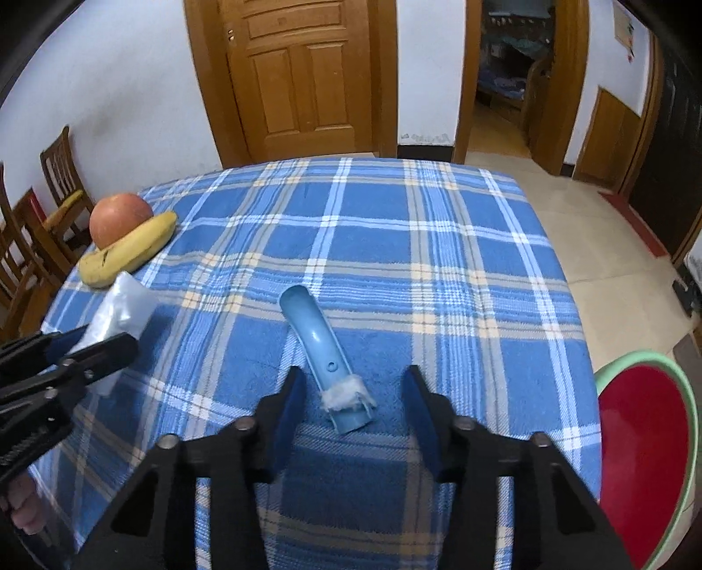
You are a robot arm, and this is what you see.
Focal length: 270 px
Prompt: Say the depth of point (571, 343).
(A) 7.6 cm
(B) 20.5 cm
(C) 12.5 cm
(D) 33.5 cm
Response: (C) 12.5 cm

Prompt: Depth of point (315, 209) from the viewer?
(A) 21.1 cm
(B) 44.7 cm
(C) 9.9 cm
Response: (A) 21.1 cm

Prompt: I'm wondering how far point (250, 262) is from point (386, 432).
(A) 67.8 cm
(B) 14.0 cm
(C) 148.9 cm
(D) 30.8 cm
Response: (B) 14.0 cm

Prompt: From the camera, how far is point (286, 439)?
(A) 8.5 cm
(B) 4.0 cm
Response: (A) 8.5 cm

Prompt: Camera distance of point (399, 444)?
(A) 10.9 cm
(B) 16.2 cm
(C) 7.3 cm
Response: (A) 10.9 cm

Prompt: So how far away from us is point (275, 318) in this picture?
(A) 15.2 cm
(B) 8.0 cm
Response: (A) 15.2 cm

